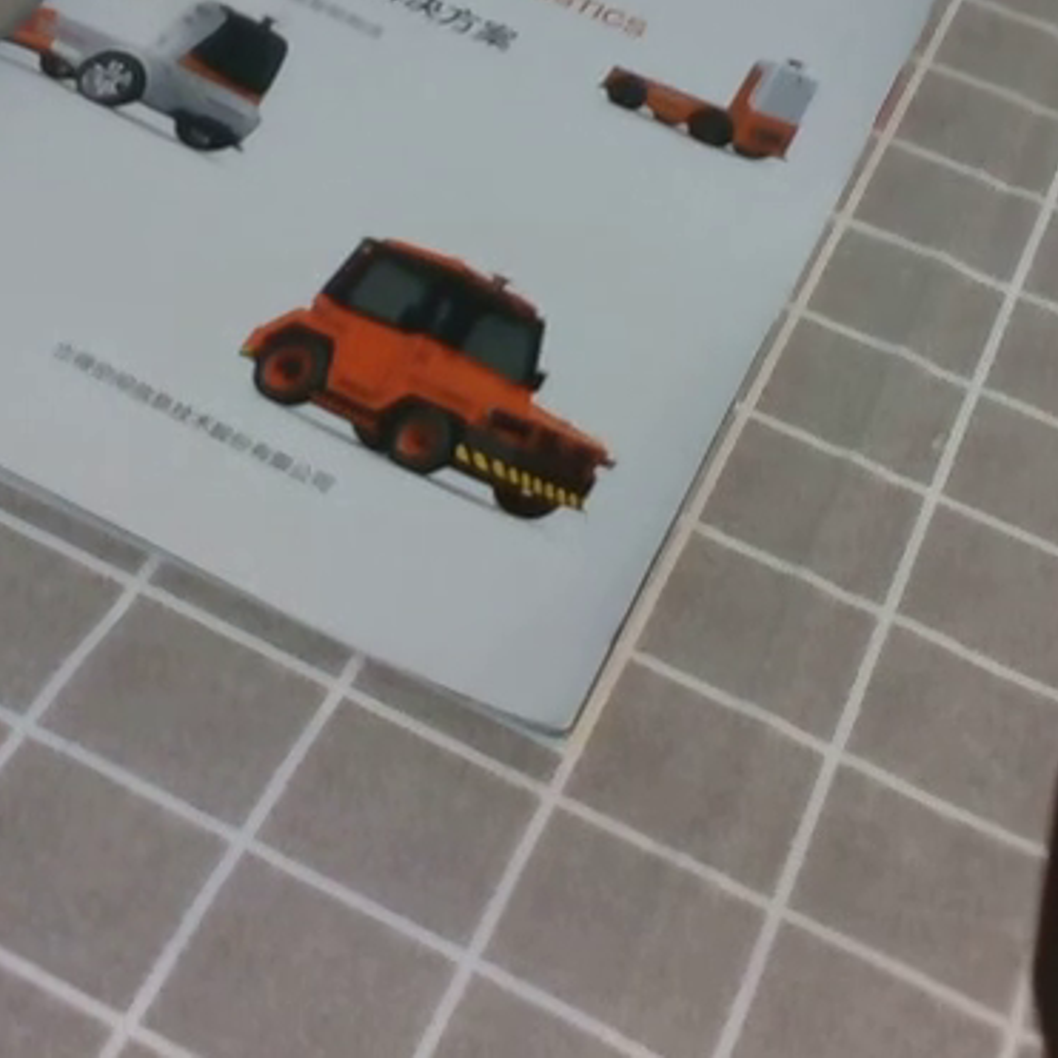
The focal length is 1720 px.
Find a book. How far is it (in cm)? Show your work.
Position in the image: (355, 175)
Edges: (23, 16), (755, 364)
Size in pixels = √((755 − 23)² + (364 − 16)²) = 811 px
Actual size ≈ 21.6 cm
Depth = focal length × actual size ÷ size in pixels = 1720 × 21.6 ÷ 811 = 45.8 cm
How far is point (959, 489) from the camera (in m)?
0.419
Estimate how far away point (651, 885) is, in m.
0.343
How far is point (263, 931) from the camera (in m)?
0.326
